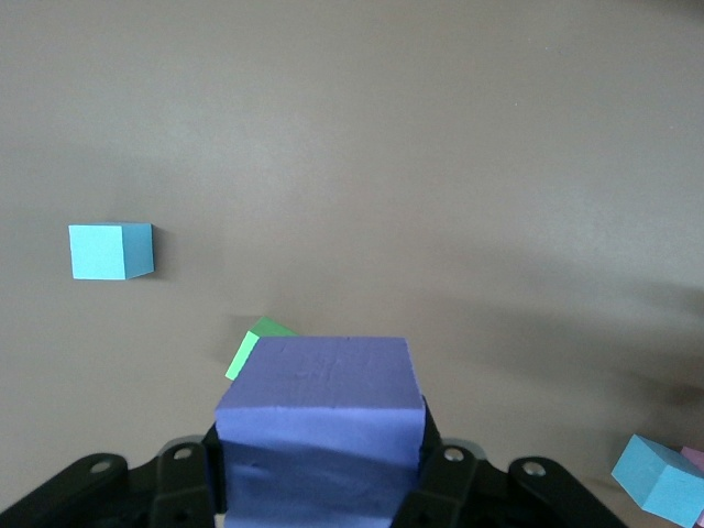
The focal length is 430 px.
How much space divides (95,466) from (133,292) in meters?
0.469

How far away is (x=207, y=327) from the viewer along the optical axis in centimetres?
52.5

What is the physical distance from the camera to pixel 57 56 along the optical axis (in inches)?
19.10

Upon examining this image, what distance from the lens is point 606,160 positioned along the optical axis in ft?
1.542

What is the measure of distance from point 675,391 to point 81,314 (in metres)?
0.733

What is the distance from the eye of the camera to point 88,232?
0.453 meters

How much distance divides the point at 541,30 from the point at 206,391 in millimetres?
573

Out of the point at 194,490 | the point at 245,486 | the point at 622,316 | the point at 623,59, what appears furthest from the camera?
the point at 622,316

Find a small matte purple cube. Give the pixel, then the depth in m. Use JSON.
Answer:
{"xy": [321, 422], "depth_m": 0.114}

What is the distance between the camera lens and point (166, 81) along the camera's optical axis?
0.483 m

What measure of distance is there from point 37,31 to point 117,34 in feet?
0.299

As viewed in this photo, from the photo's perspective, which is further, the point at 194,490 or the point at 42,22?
the point at 42,22

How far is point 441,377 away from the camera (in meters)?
0.518

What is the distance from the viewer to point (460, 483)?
100 millimetres

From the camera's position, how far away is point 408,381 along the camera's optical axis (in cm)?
13.0

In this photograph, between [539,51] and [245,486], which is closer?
[245,486]

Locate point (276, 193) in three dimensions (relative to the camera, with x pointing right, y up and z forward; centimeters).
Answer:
(-9.2, 8.8, 49.6)

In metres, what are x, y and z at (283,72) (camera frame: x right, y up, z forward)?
(-0.081, 0.220, 0.475)
